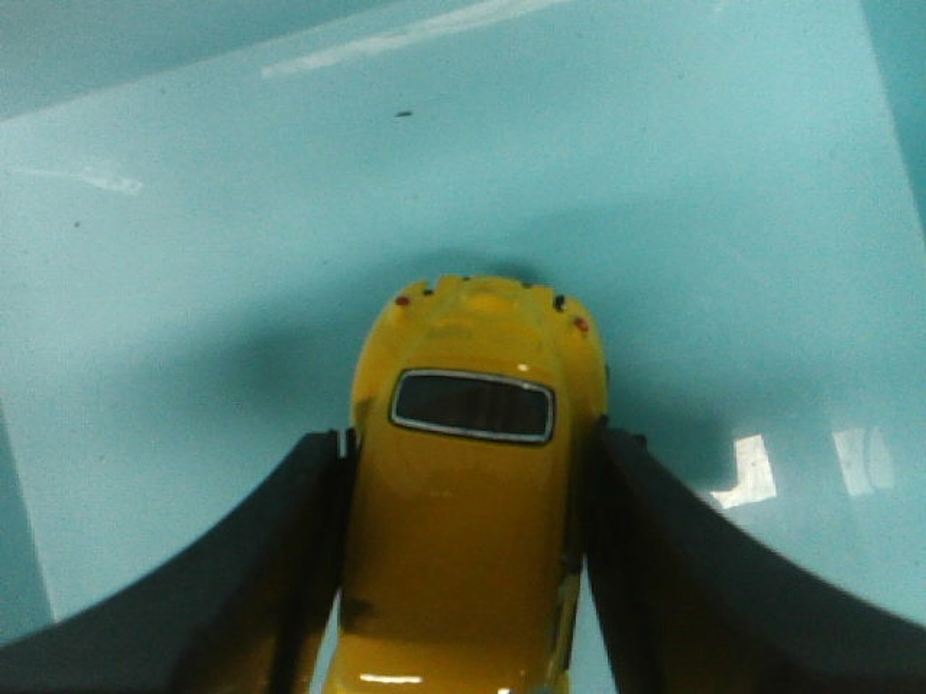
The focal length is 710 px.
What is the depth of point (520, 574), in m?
0.10
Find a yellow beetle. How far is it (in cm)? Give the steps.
Pixel: (481, 401)
Endpoints: (356, 480), (576, 500)
Apparent size = √((576 - 356)² + (500 - 480)²) = 221 px
Real size ≈ 3.5 cm
Distance from the camera = focal length · real size / apparent size = 710 · 3.5 / 221 = 11.2 cm
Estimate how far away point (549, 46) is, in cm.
16.8
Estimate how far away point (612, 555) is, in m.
0.10
